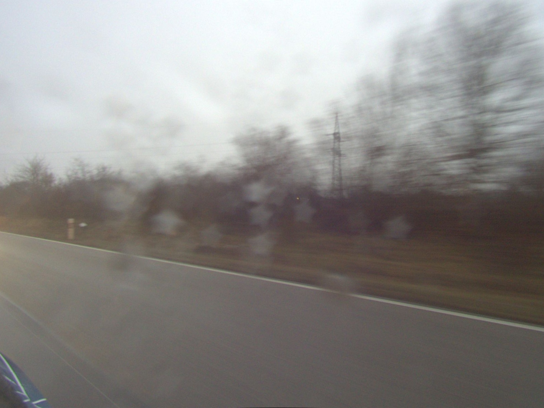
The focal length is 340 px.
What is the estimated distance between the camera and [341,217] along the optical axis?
11.3m

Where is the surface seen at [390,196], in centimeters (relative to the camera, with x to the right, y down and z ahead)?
(348, -21, 989)

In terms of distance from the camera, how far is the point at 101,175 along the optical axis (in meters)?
28.9

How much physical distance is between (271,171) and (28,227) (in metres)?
28.8

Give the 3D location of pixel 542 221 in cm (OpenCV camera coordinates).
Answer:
(604, 38, 742)

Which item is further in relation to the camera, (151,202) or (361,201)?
(151,202)

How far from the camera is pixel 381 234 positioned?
965 centimetres

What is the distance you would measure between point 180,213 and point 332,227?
945cm

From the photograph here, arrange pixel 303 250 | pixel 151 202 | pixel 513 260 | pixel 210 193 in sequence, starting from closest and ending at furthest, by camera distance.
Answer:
pixel 513 260
pixel 303 250
pixel 210 193
pixel 151 202

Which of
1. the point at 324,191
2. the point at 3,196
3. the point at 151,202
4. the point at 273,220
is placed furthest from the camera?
the point at 3,196

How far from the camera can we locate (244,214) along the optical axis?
13.8 metres

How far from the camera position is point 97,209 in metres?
24.5

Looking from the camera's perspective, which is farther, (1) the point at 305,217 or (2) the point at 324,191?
(1) the point at 305,217

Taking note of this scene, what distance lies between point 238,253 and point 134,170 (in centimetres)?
1984

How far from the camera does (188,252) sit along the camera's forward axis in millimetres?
13206

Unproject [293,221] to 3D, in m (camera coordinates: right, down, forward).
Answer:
(0.79, 0.60, 12.36)

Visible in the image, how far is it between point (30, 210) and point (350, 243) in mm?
37668

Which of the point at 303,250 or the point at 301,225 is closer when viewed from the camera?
the point at 303,250

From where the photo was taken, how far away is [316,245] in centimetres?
1040

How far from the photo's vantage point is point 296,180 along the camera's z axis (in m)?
13.3

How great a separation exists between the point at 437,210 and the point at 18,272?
1080cm

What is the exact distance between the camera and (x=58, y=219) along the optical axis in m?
29.9

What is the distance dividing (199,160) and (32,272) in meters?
10.9
